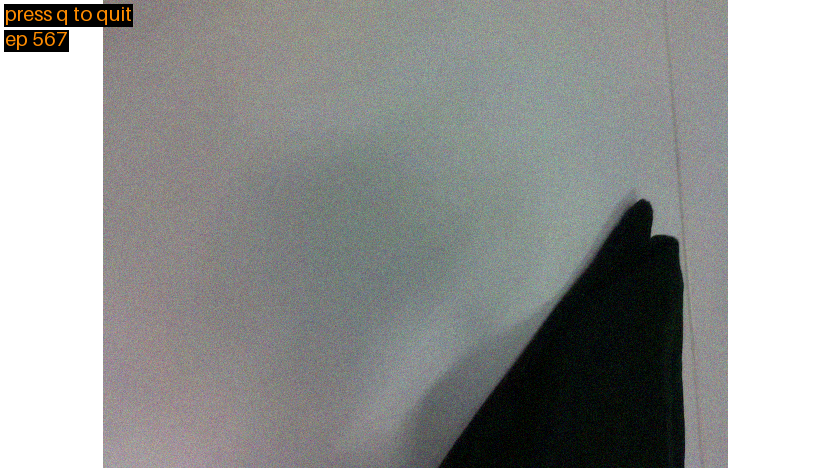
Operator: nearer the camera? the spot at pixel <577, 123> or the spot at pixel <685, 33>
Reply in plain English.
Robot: Pretty sure it's the spot at pixel <577, 123>.
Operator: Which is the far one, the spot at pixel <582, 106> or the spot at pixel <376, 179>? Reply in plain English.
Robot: The spot at pixel <582, 106> is deeper.
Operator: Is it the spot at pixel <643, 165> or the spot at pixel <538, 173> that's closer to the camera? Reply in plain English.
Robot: I'd say the spot at pixel <538, 173>.
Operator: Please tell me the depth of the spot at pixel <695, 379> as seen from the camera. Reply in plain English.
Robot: Roughly 42.4 centimetres from the viewpoint.
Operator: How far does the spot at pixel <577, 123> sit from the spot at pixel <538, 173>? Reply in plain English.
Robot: Estimated: 3.5 centimetres.
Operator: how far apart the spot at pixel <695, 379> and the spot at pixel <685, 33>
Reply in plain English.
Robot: Around 23.7 centimetres.
